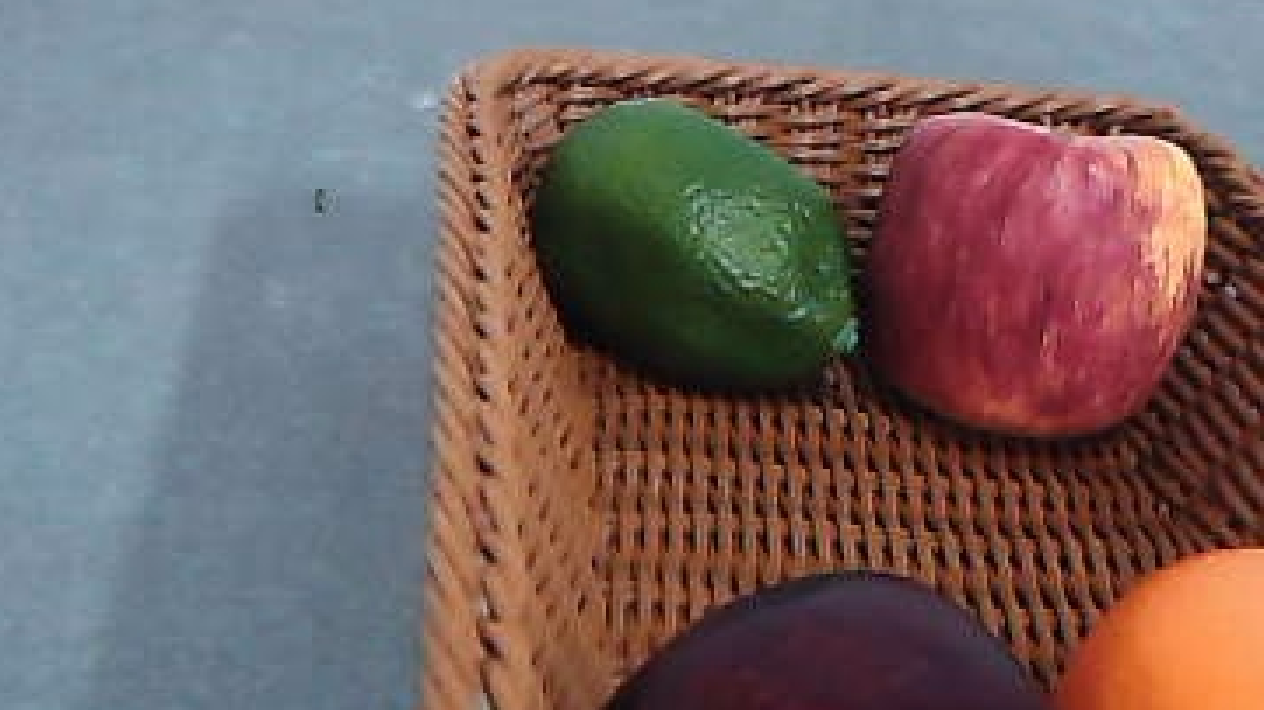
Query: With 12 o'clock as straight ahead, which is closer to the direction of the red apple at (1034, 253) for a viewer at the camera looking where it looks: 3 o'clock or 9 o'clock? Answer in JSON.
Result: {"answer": "3 o'clock"}
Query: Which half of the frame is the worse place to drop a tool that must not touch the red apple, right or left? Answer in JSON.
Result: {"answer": "right"}
